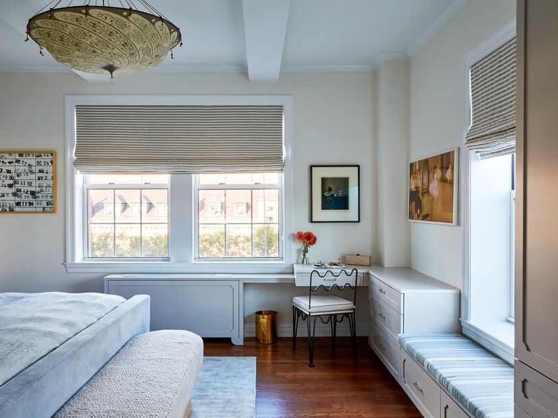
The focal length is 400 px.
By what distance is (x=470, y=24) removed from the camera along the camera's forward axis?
8.96ft

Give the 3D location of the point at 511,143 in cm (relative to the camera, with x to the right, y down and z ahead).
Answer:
(134, -38, 232)

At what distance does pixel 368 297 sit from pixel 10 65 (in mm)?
4325

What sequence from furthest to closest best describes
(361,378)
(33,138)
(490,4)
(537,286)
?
(33,138), (361,378), (490,4), (537,286)

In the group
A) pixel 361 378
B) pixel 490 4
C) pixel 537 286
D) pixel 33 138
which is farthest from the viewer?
pixel 33 138

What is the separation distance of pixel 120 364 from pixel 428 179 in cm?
269

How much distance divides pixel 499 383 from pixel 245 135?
10.00 feet

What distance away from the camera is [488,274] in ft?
8.92

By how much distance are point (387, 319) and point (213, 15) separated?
2.75 m

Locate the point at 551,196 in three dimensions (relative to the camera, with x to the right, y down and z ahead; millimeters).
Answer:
(873, -41, 1292)

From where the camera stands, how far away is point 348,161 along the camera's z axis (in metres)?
4.17

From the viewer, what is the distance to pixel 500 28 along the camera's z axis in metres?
2.38

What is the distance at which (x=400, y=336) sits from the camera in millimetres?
2822

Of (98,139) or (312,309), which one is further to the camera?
(98,139)

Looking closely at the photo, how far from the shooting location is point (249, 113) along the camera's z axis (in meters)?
4.13

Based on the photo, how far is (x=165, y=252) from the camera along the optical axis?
167 inches

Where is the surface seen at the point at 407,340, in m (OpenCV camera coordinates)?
(0.87, 0.89, 2.71)

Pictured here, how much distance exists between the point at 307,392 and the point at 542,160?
2284mm

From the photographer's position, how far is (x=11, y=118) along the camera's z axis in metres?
4.04

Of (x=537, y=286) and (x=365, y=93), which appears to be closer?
(x=537, y=286)

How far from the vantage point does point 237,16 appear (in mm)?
3020

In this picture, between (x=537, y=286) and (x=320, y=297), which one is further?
(x=320, y=297)

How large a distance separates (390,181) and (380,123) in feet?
1.99
